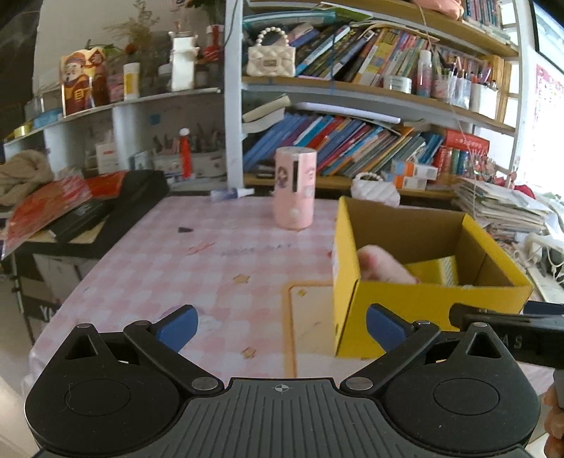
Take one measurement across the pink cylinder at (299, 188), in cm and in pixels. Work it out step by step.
Actual size: about 8.0 cm
Edges: (274, 187), (314, 189)
Size in pixels = sqrt((314 - 274)^2 + (189 - 187)^2) = 40 px
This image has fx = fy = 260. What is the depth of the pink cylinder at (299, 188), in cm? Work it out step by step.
Depth = focal length * actual size / size in pixels = 260 * 8.0 / 40 = 52.0 cm
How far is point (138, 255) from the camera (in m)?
0.446
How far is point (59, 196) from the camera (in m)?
0.581
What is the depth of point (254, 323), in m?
0.325
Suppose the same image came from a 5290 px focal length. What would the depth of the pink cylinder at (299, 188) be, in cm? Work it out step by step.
Depth = focal length * actual size / size in pixels = 5290 * 8.0 / 40 = 1058.0 cm
